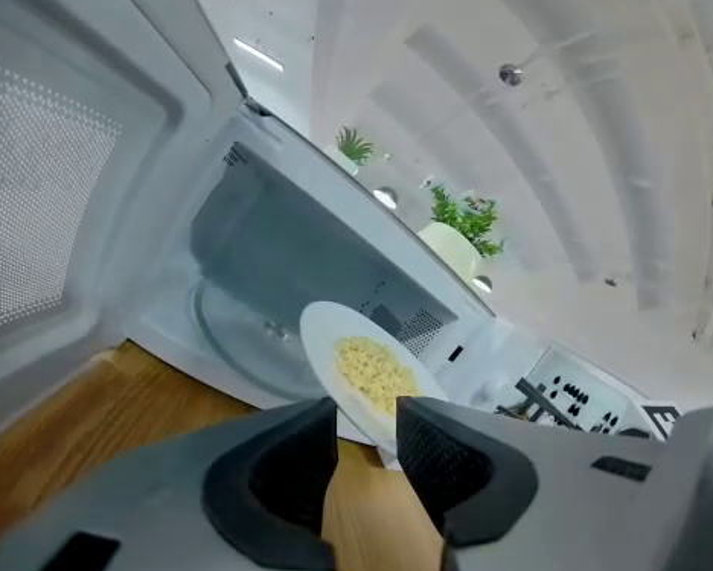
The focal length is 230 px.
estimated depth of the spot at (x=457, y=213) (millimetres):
346
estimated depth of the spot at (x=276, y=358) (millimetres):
266
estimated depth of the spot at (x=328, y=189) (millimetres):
174
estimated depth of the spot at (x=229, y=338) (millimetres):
230
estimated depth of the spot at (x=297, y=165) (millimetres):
163
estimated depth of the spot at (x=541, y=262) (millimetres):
4091
